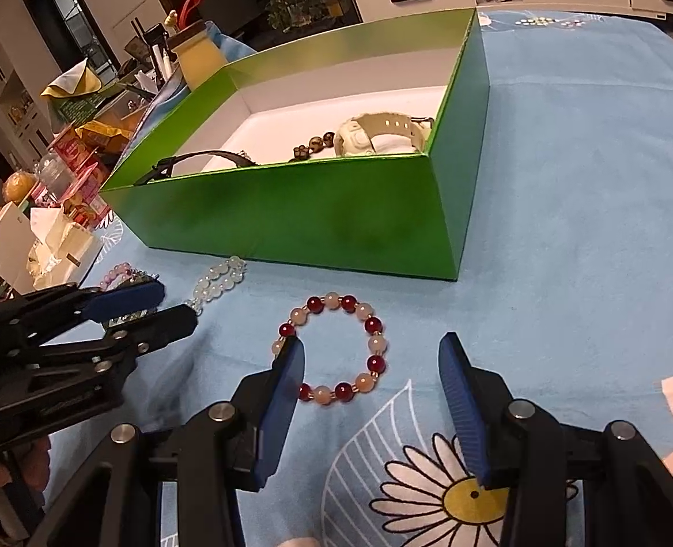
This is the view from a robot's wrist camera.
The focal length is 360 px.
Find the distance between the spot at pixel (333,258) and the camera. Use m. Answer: Approx. 0.185 m
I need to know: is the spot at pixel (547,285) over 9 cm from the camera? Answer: Yes
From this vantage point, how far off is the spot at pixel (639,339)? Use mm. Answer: Approx. 107 mm
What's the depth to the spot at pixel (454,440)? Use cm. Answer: Approx. 12.0 cm
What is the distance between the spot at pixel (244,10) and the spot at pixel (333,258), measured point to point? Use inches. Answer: Approx. 149.3 in
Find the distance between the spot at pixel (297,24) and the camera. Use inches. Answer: Approx. 65.3 in
